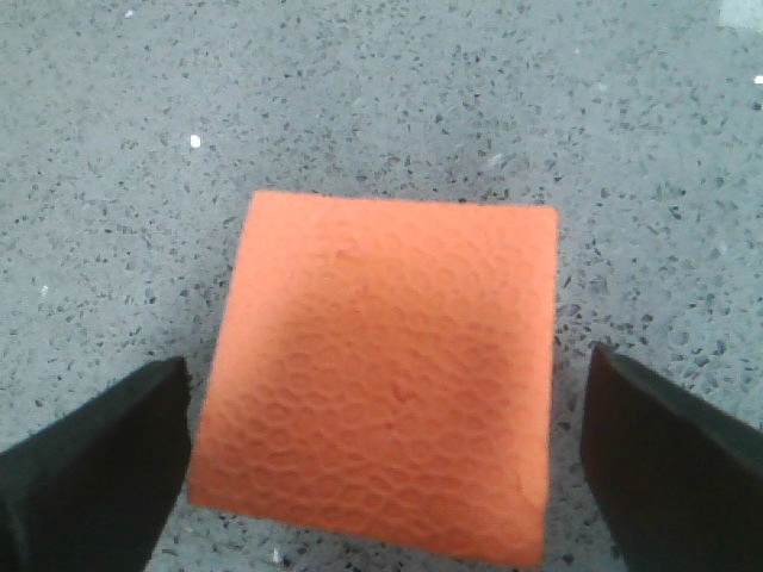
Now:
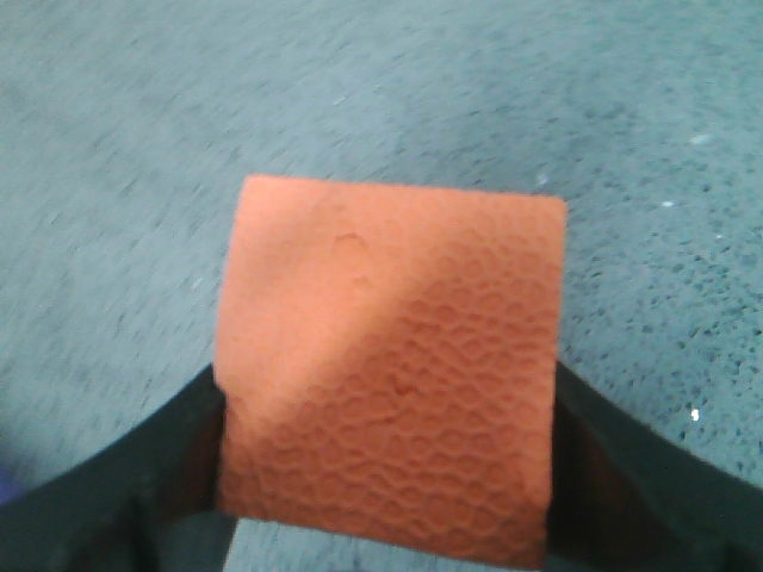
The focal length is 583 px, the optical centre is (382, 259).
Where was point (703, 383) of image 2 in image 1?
hidden
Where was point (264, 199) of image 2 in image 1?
moved
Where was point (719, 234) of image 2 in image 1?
hidden
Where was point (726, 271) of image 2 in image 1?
[575, 309]
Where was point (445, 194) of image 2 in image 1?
moved
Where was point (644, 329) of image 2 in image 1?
hidden
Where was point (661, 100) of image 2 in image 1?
[429, 137]
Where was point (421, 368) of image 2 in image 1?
moved
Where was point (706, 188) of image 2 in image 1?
hidden
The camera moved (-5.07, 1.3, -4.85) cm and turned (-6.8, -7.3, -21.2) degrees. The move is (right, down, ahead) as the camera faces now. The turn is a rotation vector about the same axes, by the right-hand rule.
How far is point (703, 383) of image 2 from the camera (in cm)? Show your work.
Match in image 1: hidden, so can't triangulate
Depth ~ 19.3 cm
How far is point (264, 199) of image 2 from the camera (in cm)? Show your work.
Match in image 1: it moved, so can't triangulate
Depth ~ 10.2 cm
